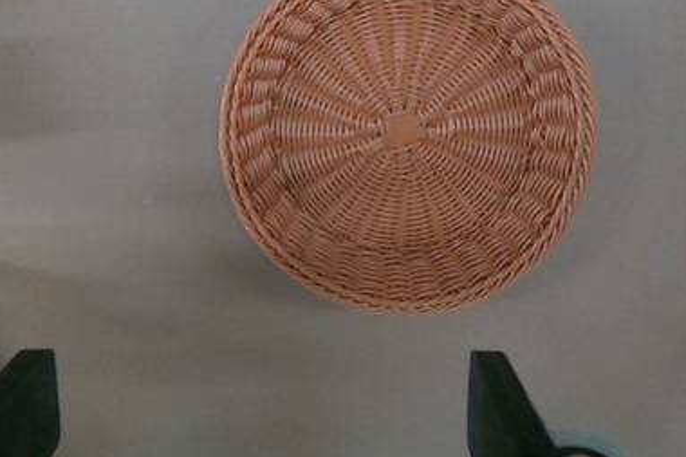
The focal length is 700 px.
Determine the left-right offset of the basket at pixel (405,130) from the fingertips.
8.6 cm to the right

Guess how far the basket at pixel (405,130) is from the lens.
about 59.1 cm

